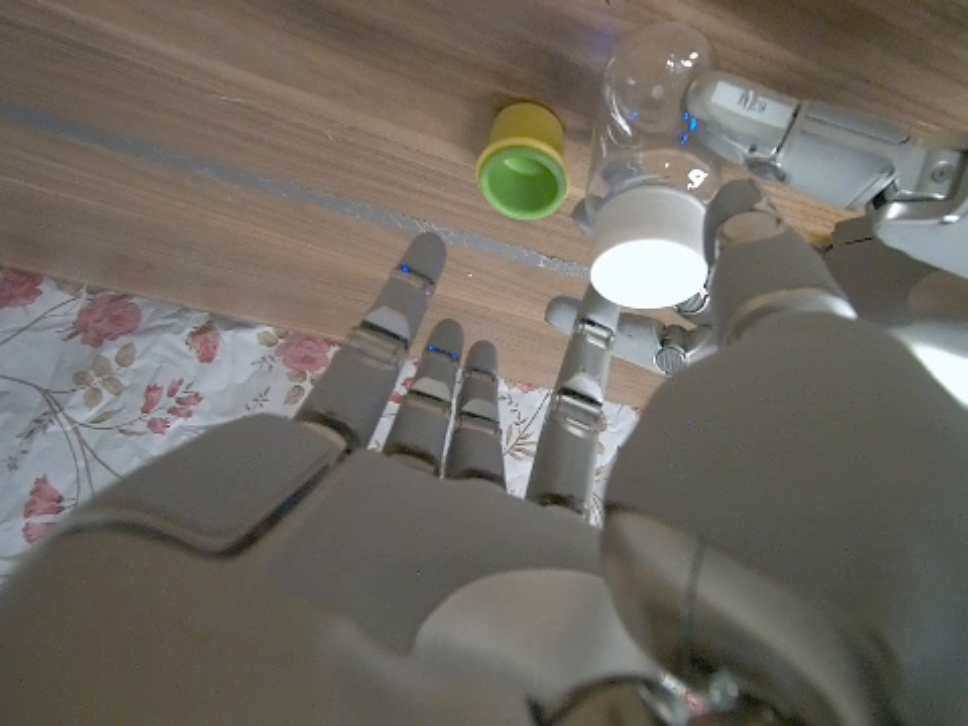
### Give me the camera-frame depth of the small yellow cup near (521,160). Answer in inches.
10.1 inches

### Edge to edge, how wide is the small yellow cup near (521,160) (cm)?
4.6 centimeters

